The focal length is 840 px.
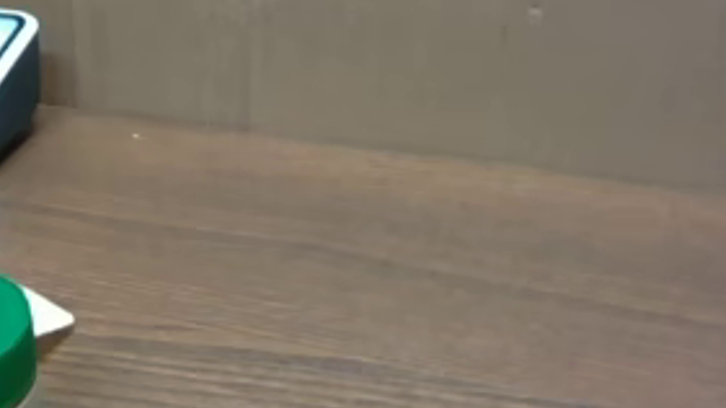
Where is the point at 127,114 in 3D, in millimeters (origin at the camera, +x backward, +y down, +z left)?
(-658, -72, 190)

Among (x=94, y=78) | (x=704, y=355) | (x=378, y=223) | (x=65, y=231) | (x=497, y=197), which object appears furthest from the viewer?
(x=94, y=78)

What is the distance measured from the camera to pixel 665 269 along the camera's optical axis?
1.737 ft

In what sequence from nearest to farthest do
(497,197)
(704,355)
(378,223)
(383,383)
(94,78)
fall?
1. (383,383)
2. (704,355)
3. (378,223)
4. (497,197)
5. (94,78)

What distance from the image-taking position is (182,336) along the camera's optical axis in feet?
1.369

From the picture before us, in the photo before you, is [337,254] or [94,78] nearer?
[337,254]

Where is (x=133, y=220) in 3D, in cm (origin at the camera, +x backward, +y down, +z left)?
(-51.1, 1.1, 14.4)

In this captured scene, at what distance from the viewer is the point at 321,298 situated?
18.12 inches

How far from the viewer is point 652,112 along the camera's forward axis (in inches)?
24.02

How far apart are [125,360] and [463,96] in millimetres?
329

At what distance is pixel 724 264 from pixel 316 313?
0.249 m

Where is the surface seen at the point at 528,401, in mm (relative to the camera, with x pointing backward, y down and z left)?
(-409, 89, -72)

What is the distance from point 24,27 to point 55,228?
174 millimetres

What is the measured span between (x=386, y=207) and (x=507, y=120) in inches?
4.84

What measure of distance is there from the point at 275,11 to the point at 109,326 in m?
0.289

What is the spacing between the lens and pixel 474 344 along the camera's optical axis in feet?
1.450

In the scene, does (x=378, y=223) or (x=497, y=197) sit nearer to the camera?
(x=378, y=223)

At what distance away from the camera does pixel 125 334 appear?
411 millimetres

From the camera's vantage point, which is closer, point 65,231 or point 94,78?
point 65,231

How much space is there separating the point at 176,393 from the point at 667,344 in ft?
0.810

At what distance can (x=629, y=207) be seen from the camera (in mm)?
594

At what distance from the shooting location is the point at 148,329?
16.45 inches

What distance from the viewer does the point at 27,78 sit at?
0.578 metres
